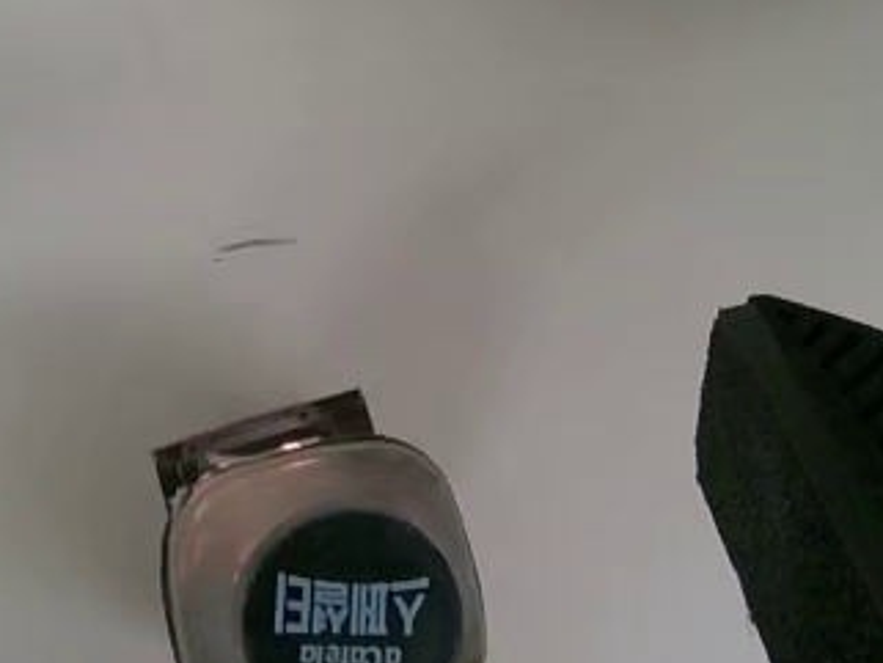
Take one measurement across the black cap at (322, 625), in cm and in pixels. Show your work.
Real size ~ 3.6 cm
Edges: (243, 625), (460, 625)
Size in pixels = 460 - 243 = 217 px
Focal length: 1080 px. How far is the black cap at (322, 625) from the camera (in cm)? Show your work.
Distance from the camera = focal length * real size / size in pixels = 1080 * 3.6 / 217 = 17.9 cm
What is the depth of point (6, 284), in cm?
34.4
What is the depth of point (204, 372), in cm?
34.8
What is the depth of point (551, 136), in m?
0.384
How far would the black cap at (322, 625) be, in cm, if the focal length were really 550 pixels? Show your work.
Distance from the camera = focal length * real size / size in pixels = 550 * 3.6 / 217 = 9.1 cm
